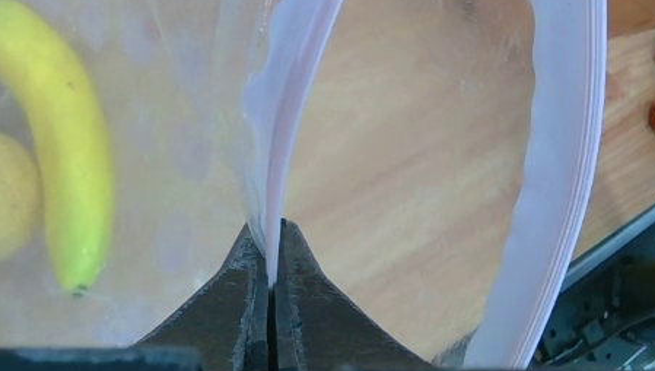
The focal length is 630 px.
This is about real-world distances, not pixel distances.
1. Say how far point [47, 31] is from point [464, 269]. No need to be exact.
31 cm
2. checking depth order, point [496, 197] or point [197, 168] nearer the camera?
point [197, 168]
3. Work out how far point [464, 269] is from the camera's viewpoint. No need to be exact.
45 cm
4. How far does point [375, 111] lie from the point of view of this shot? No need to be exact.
44 cm
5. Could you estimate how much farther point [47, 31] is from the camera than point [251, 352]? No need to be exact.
27 cm
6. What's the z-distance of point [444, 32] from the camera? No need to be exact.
47 cm
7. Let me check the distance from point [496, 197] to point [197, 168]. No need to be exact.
22 cm
